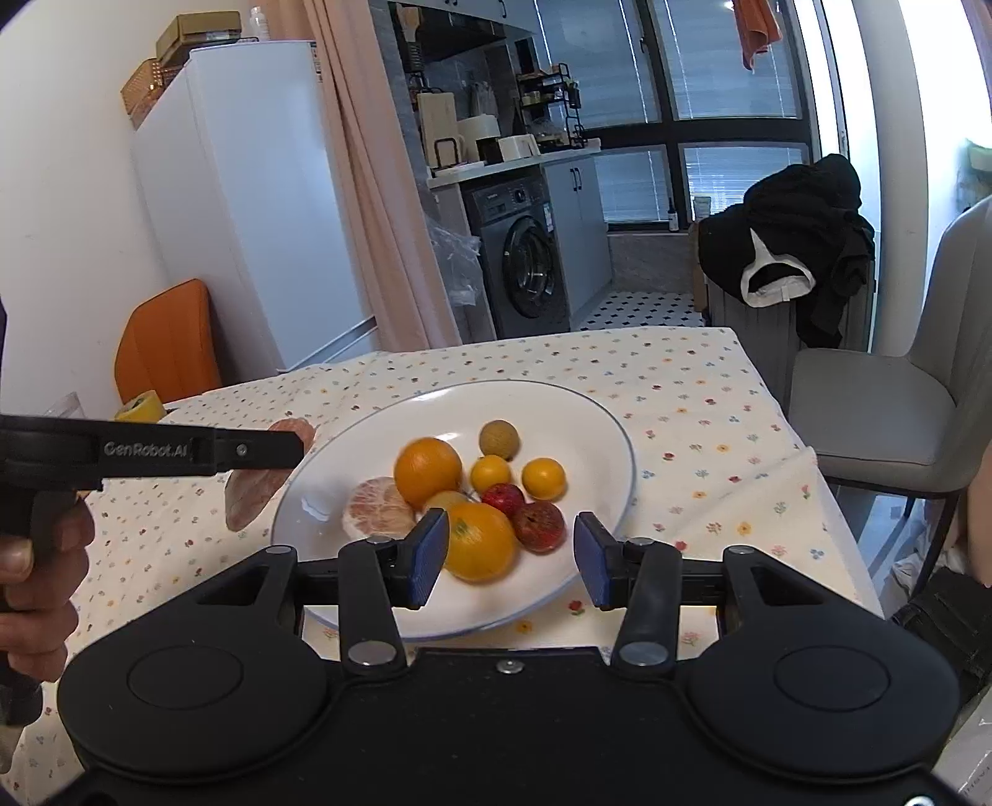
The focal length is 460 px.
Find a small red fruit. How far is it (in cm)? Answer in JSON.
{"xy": [539, 524], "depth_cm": 21.9}
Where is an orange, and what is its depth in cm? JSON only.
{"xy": [483, 549], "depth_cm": 21.1}
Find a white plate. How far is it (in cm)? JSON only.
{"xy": [559, 423], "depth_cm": 28.8}
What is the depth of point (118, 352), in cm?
100.6
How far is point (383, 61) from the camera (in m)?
1.005
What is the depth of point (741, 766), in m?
0.034
